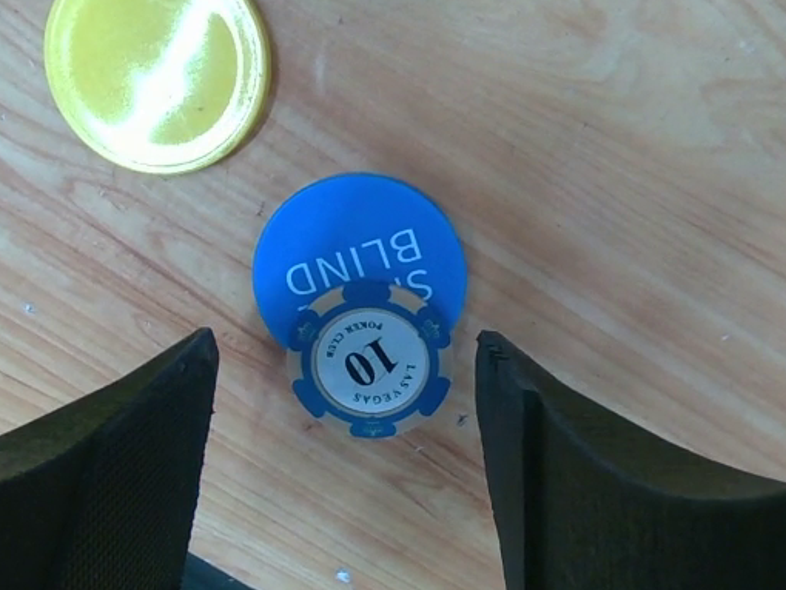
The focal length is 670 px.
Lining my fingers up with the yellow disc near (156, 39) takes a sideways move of 0.042 meters to the left.
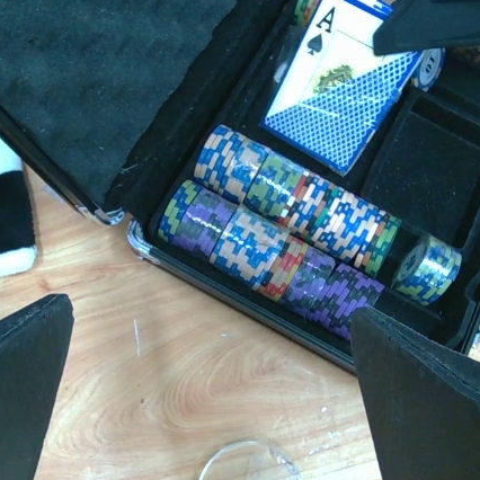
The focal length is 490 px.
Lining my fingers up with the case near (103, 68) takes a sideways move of 0.060 meters to the left.
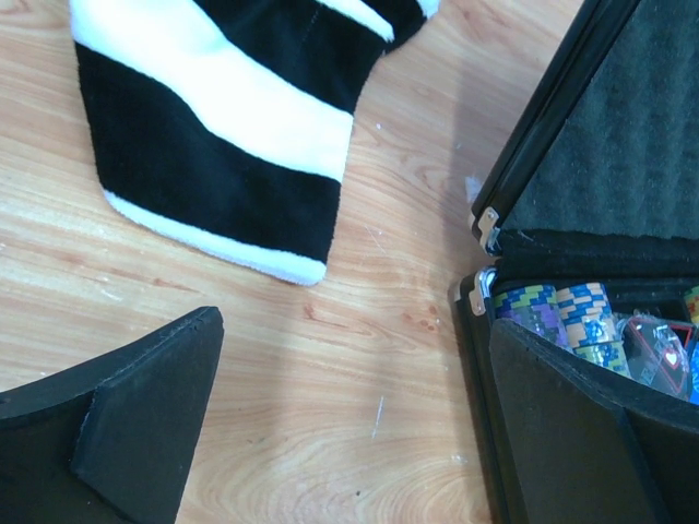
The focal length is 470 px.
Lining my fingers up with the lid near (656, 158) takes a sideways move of 0.176 meters to the right.
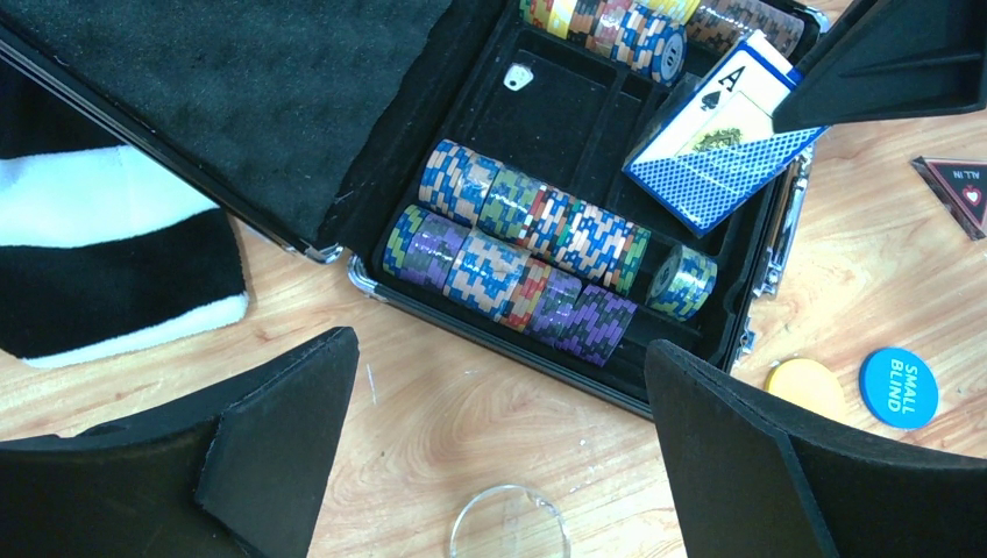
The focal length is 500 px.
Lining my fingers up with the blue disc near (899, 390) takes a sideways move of 0.248 meters to the right.
